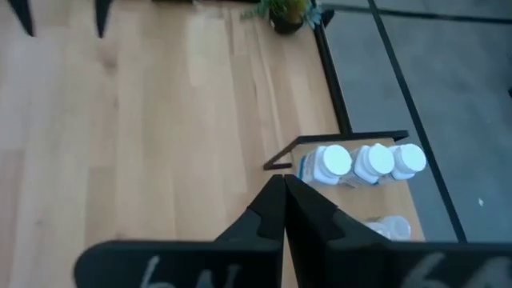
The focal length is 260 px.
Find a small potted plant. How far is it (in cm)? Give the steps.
Location: (290, 13)
Opposite edges: (242, 17), (321, 17)
Apparent size = 321 - 242 = 79 px
Actual size ≈ 19.5 cm
Distance = focal length × actual size / apparent size = 260 × 19.5 / 79 = 64.2 cm
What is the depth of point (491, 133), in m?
2.004
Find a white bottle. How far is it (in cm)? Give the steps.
Location: (326, 163)
Opposite edges: (325, 146), (325, 184)
Apparent size = 184 - 146 = 38 px
Actual size ≈ 4.9 cm
Distance = focal length × actual size / apparent size = 260 × 4.9 / 38 = 33.5 cm
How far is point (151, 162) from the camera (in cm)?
48.4
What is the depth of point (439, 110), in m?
1.936
